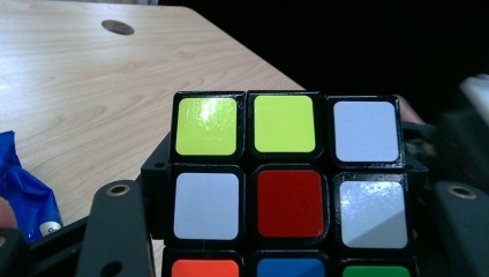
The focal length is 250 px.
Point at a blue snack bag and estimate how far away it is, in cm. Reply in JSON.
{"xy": [23, 196], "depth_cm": 15.4}
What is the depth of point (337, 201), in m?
0.069
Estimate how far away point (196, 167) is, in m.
0.073
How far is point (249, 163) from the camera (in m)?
0.073
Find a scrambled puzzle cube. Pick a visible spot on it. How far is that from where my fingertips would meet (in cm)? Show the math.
Where the fingertips would meet: pixel (266, 143), depth ≈ 11.2 cm
Scrambled puzzle cube: pixel (288, 173), depth ≈ 7.1 cm
Ahead = object depth − fingertip depth = 7.1 − 11.2 = -4.1 cm
Right of the fingertips ≈ 0.3 cm
Down from the fingertips ≈ 0.8 cm
Distance = √(ahead² + right² + down²) = √((-4.1)² + 0.3² + 0.8²) = 4.2 cm
